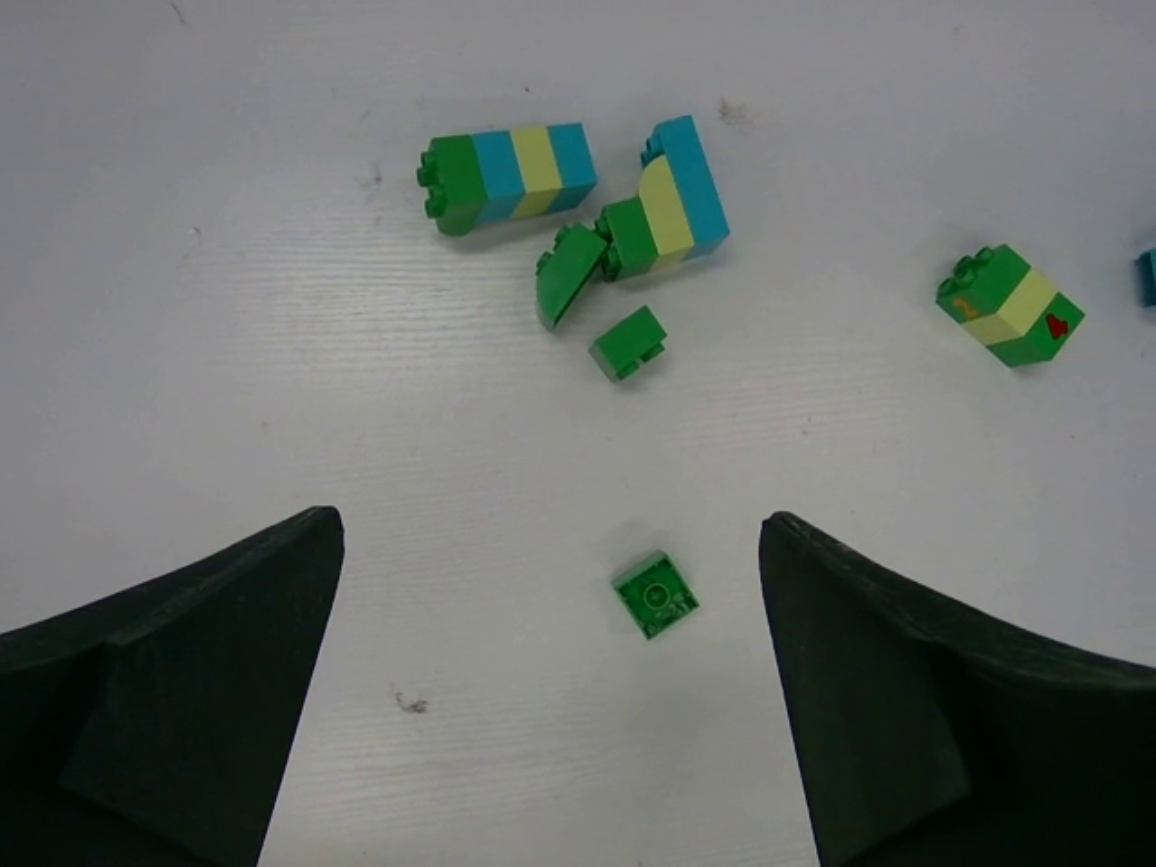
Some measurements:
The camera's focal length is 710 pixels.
**I'm curious how wide the small dark green brick near (652, 587) is.
[a] 7 millimetres [b] 4 millimetres [c] 15 millimetres [d] 32 millimetres**
d

**Tell me how far into the scene the small dark green brick near (652, 587) sits, measured from the camera.
[a] 125 millimetres [b] 359 millimetres [c] 212 millimetres**
b

